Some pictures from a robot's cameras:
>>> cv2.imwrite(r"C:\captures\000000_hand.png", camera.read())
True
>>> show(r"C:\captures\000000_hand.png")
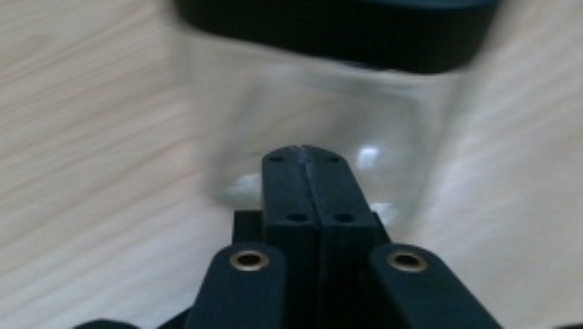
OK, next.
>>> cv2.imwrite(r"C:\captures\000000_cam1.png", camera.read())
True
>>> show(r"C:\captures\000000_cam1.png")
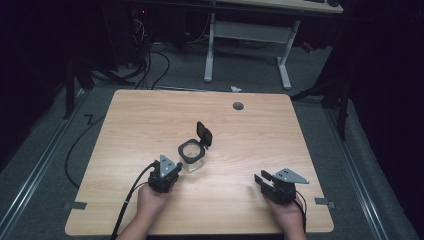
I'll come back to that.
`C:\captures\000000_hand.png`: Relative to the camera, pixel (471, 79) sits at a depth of 190 mm.
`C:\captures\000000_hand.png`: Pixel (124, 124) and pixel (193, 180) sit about 39 mm from each other.
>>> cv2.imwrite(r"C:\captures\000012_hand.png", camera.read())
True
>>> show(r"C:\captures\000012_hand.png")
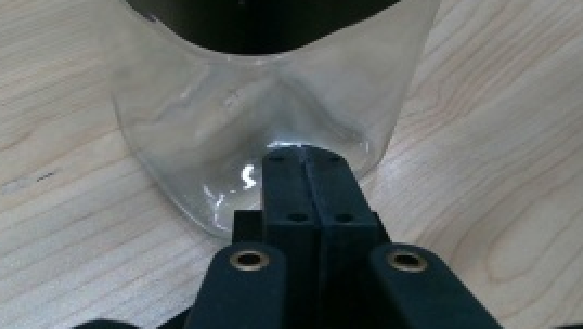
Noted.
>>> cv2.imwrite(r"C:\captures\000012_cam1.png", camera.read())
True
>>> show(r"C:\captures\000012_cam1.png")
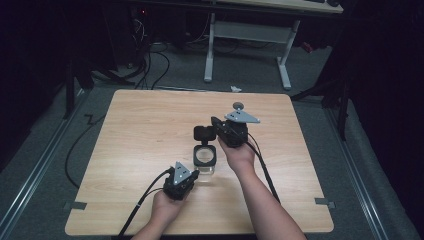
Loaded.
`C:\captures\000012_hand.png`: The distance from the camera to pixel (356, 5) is 82 mm.
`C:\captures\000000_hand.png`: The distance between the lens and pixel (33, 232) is 141 mm.
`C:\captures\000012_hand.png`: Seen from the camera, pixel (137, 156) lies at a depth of 150 mm.
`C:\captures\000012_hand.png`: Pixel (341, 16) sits 82 mm from the camera.
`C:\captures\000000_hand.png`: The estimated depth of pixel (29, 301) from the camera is 127 mm.
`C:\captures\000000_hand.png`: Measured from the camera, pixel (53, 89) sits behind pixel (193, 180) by 26 mm.
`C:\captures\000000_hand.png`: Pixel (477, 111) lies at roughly 179 mm from the camera.
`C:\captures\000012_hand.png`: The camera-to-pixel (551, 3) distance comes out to 241 mm.
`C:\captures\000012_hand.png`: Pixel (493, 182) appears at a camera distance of 159 mm.
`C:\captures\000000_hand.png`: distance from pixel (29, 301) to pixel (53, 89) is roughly 91 mm
